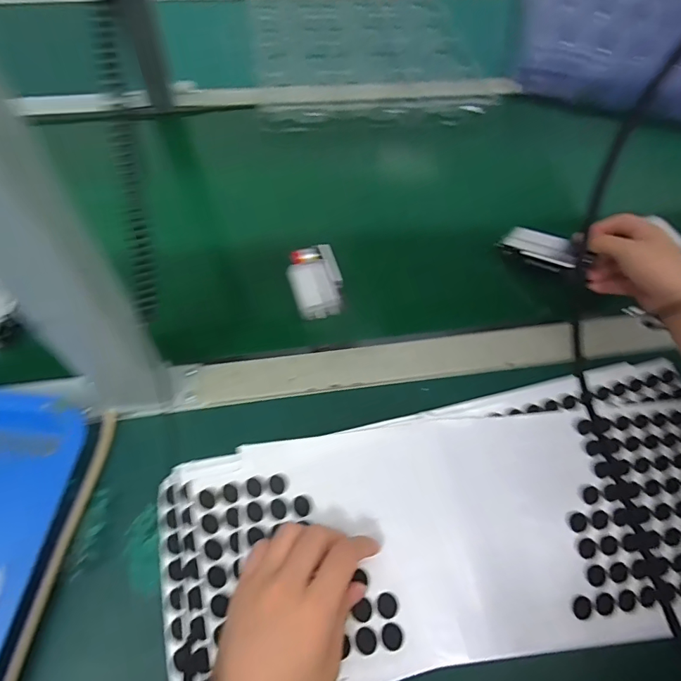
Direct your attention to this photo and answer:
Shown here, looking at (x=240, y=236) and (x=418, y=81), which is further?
(x=240, y=236)

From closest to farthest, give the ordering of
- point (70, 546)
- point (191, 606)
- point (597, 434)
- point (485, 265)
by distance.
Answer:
point (191, 606) → point (70, 546) → point (597, 434) → point (485, 265)

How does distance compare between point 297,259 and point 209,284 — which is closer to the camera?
point 297,259

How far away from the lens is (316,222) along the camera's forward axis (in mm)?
778

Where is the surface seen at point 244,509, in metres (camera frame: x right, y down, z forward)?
(-0.069, 0.121, 0.310)

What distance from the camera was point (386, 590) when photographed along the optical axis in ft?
0.950

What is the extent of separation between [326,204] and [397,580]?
616mm

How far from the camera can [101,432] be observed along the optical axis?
347 millimetres

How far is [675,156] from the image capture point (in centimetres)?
65.4

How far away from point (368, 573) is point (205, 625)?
0.108 metres

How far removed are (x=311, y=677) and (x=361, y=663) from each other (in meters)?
0.050

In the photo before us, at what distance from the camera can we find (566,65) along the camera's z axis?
628 mm

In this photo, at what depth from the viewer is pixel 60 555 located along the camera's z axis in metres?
0.302

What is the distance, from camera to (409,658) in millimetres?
271

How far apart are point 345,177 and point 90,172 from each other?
40.7 cm

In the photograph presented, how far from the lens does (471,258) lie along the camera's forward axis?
2.007 ft

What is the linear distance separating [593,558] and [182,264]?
0.762 meters

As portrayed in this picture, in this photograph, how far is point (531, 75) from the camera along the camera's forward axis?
65.1cm

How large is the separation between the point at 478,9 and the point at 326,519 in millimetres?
881

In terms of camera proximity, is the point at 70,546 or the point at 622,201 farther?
the point at 622,201

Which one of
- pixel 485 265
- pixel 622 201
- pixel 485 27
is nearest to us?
pixel 485 265

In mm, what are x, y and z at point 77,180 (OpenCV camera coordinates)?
(-417, -254, 687)

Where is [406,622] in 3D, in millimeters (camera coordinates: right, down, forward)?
(43, 183, 281)
